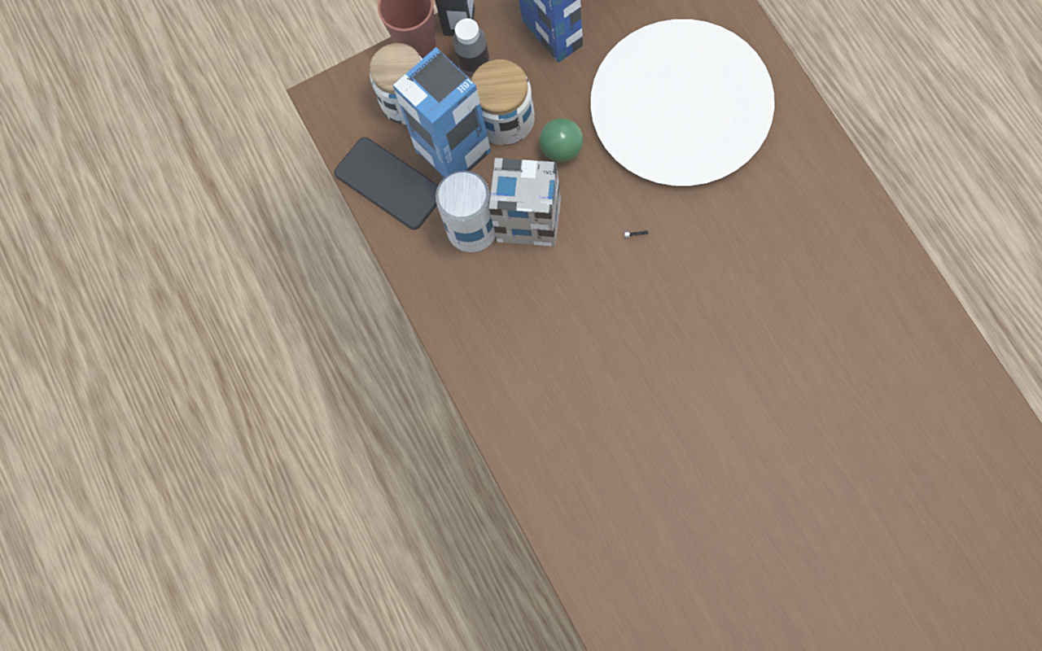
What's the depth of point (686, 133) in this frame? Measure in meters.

Approximately 1.82 m.

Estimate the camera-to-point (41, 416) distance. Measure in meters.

Approximately 2.42 m.

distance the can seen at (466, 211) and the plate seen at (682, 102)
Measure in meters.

Approximately 0.35 m.

